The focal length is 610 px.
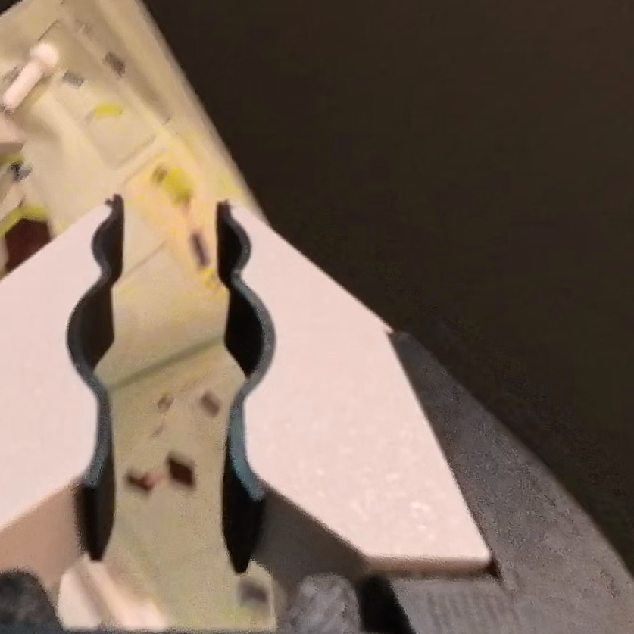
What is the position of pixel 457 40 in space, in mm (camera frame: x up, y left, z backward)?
(84, -38, -189)

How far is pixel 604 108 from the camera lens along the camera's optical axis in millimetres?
194

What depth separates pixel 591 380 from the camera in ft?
0.675

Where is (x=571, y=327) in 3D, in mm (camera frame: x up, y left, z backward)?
(-1, -70, -204)

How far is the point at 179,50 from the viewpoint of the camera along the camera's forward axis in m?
0.185

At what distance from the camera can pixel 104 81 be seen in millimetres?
186

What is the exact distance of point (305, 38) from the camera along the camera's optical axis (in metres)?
0.186

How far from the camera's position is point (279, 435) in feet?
0.259

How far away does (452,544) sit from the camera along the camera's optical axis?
0.236ft

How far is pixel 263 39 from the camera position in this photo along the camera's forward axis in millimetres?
185

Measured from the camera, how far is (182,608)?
228mm

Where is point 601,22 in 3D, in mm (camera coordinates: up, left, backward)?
(86, -76, -190)
